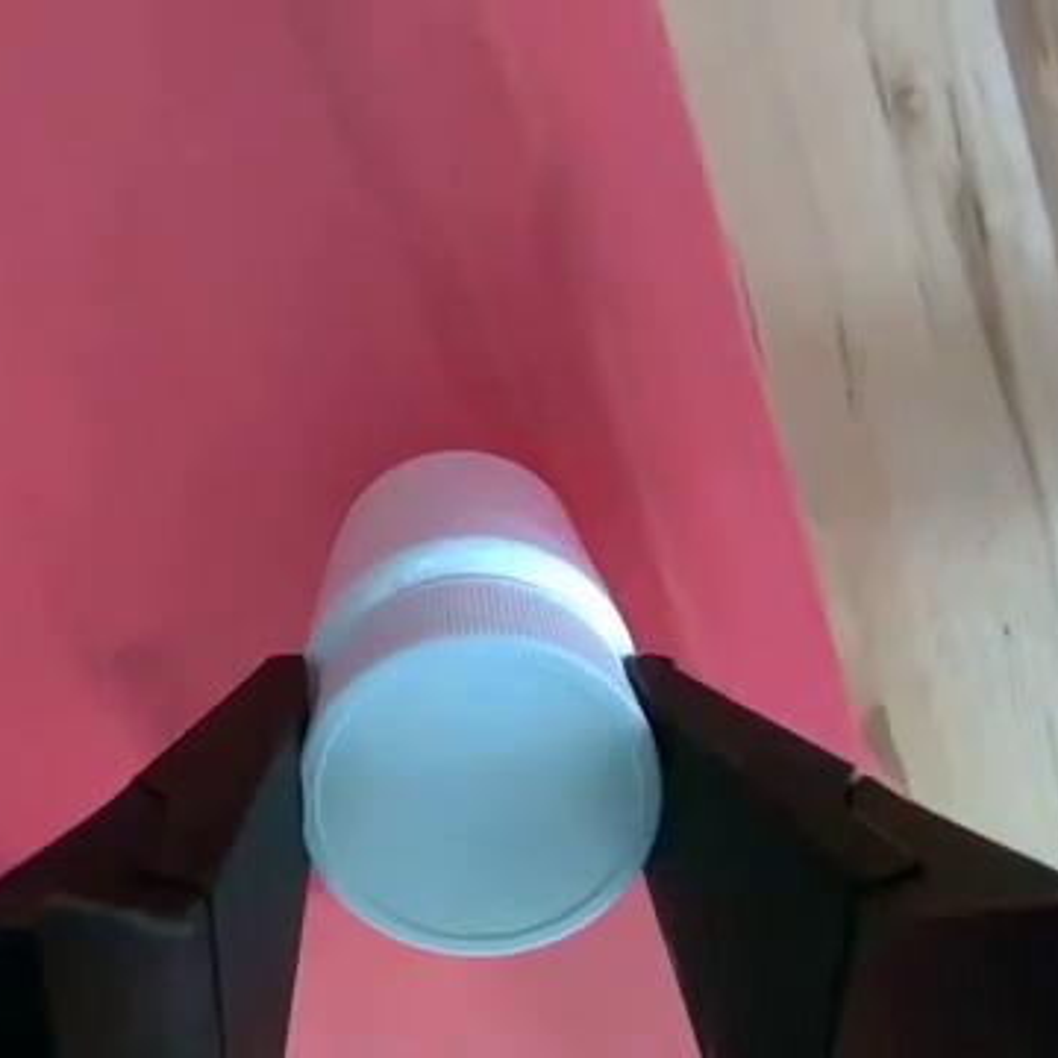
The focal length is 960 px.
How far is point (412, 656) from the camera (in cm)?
8.6
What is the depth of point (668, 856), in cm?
8.9
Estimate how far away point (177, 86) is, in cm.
15.5
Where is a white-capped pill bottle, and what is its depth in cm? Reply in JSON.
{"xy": [468, 721], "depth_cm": 8.7}
